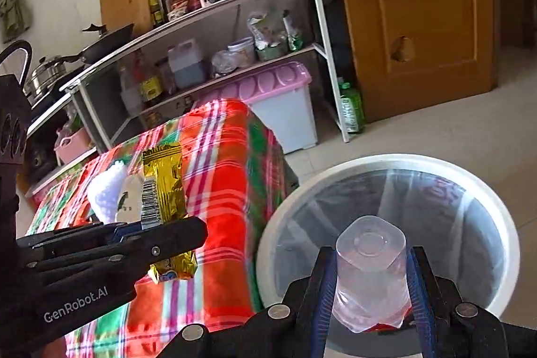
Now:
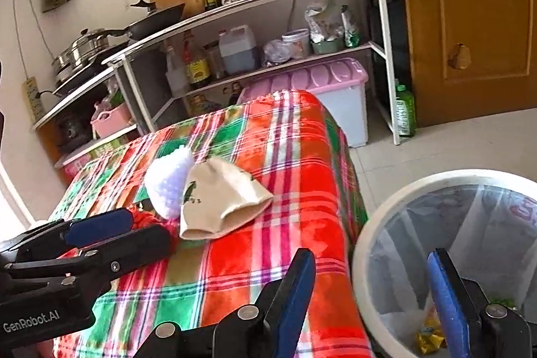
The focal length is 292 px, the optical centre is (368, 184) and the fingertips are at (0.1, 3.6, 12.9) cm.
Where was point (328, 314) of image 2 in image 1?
[219, 295]
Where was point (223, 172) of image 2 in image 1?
[148, 181]
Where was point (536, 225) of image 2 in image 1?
[452, 204]
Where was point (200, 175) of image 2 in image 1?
[131, 186]
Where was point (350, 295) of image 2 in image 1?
[244, 280]
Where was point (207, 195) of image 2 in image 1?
[136, 203]
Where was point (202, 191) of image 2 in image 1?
[133, 200]
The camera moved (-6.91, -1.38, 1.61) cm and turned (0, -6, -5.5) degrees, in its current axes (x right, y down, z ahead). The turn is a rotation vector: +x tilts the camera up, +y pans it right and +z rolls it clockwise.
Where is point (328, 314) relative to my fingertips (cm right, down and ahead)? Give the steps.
Same point in image 1: (219, 295)
Lens distortion: too large to triangulate
Depth ≈ 17.3 cm
Right of the camera ≈ -2.6 cm
Down from the camera ≈ 8.3 cm
Offset = (right, down, depth) - fingertips = (-2.6, 8.3, 17.3) - (0.1, 3.6, 12.9) = (-2.7, 4.7, 4.4) cm
Would the fingertips close on that exact spot? no
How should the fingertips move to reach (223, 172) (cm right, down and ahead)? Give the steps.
Same point in image 1: (148, 181)
Lens distortion: too large to triangulate
Depth ≈ 26.2 cm
Right of the camera ≈ -14.4 cm
Down from the camera ≈ -1.2 cm
Offset = (right, down, depth) - fingertips = (-14.4, -1.2, 26.2) - (0.1, 3.6, 12.9) = (-14.5, -4.8, 13.3) cm
Would the fingertips close on that exact spot? no
